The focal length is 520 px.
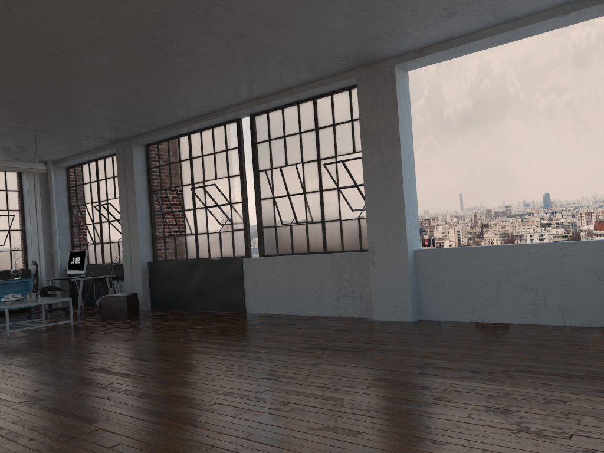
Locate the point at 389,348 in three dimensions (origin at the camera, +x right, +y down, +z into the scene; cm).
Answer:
(84, 103, 500)

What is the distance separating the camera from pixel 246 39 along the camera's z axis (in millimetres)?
5551

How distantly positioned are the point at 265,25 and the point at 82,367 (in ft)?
12.6

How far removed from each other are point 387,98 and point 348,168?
1.05 m

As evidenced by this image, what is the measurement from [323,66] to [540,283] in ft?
11.9

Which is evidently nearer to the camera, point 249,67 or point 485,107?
point 249,67

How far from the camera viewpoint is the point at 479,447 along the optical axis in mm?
2590

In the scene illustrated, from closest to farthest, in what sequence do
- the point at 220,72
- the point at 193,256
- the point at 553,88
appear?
the point at 220,72 < the point at 193,256 < the point at 553,88

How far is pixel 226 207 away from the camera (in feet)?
29.2

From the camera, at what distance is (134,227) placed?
392 inches

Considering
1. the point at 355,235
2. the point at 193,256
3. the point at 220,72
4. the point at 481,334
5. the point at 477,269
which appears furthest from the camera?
the point at 193,256

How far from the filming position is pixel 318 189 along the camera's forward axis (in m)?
7.62

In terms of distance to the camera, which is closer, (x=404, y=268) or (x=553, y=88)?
(x=404, y=268)

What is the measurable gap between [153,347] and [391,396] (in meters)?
3.37

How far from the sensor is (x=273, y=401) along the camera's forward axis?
3.57 metres

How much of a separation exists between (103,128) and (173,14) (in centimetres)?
472

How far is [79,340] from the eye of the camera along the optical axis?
682cm

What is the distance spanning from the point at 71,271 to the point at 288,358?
7410mm

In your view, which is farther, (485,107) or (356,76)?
(485,107)

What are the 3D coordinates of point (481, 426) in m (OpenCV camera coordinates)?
(0.98, 1.02, 2.87)

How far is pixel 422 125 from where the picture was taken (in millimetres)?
35451

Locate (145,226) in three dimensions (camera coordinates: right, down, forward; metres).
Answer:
(-3.00, -0.28, 10.01)

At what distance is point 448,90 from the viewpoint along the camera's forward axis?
34.0 meters
